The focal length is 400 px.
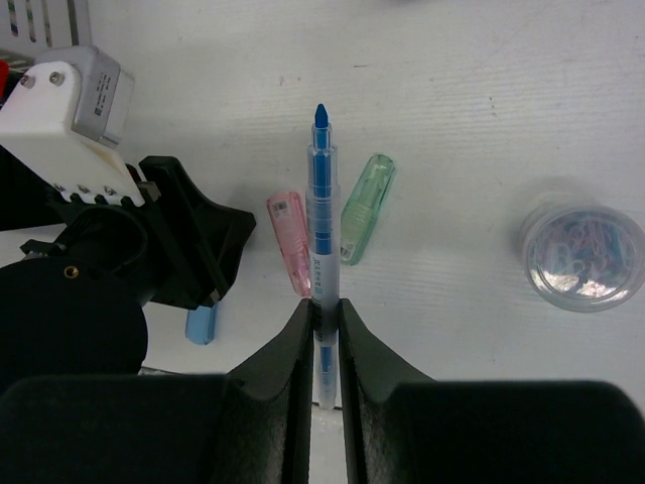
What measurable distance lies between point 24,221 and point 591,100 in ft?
1.389

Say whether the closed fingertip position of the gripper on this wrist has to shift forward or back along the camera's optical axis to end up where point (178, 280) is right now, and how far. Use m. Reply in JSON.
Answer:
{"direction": "forward", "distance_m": 0.095}

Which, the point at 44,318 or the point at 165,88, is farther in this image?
the point at 165,88

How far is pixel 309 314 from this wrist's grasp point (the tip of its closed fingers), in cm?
2.7

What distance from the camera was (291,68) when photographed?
0.302 m

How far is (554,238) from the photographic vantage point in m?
0.220

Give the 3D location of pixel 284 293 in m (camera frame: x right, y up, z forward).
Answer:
(-0.039, -0.039, 0.338)

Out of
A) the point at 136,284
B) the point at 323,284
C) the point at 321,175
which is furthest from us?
the point at 136,284

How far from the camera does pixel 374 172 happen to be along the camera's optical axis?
0.289 meters

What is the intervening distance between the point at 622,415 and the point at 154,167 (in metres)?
0.236

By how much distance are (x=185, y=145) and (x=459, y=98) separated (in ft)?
0.747

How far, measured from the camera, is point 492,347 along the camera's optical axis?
0.944ft

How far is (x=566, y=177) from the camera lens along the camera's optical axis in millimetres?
254

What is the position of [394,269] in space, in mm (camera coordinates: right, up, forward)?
(49, -16, 302)

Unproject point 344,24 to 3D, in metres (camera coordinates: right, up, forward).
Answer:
(0.010, 0.161, 0.283)

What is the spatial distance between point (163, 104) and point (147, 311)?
19.8 centimetres

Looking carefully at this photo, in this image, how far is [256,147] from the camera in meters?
0.323

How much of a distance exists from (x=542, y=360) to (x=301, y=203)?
211mm

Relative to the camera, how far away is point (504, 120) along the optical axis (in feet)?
0.854

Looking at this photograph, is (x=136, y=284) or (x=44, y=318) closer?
(x=44, y=318)

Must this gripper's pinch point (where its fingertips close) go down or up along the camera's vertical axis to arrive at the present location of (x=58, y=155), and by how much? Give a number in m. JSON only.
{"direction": "up", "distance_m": 0.061}

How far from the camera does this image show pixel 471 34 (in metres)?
0.258

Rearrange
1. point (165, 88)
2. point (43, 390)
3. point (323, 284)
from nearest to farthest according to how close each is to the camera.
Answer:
point (43, 390), point (323, 284), point (165, 88)

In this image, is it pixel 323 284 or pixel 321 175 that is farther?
pixel 323 284

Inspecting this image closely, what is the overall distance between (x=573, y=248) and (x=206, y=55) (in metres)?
0.305

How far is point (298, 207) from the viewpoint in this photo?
31.1 cm

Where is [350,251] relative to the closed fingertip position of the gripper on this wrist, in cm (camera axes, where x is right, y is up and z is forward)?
(1.6, 1.5, 15.0)
